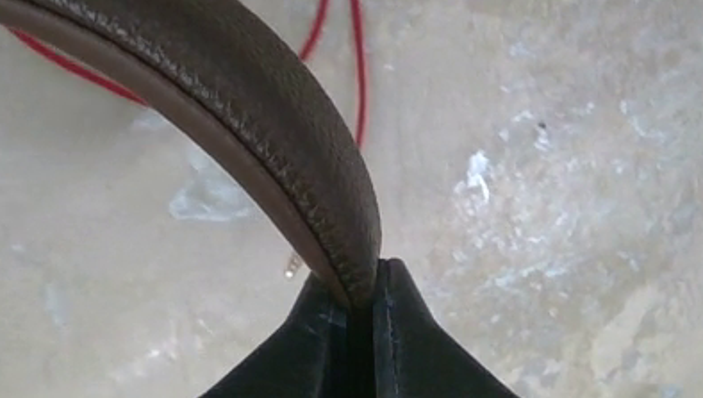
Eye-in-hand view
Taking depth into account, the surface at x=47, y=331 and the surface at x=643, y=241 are 26.3 cm apart.
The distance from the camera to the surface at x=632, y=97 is 32.5 cm.
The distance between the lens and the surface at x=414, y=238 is 33.5 cm.
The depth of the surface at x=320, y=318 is 11.0 cm.
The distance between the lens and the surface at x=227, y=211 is 32.5 cm.
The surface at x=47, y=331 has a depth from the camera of 33.3 cm.
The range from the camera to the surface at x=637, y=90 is 32.4 cm.
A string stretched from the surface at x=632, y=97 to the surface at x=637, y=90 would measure 0.4 cm.
